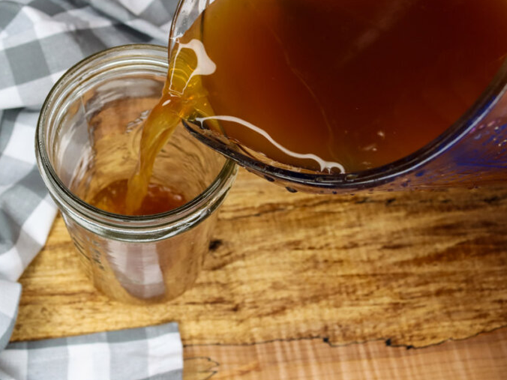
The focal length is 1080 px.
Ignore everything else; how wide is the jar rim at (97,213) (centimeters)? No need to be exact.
approximately 8 centimeters
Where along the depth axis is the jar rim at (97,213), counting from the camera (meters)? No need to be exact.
approximately 0.44 meters
